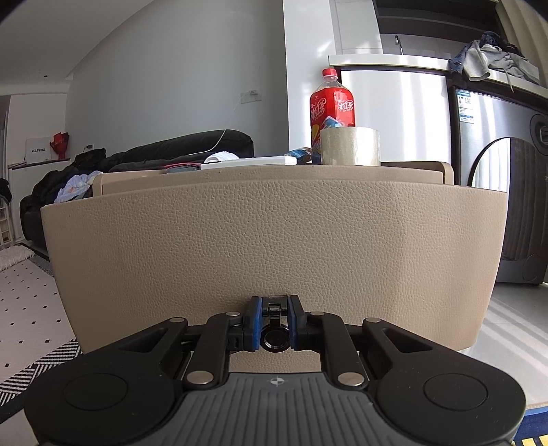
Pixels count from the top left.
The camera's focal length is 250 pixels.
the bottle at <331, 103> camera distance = 42 cm.
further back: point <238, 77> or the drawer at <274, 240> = Point <238, 77>.
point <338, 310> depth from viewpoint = 15 cm.
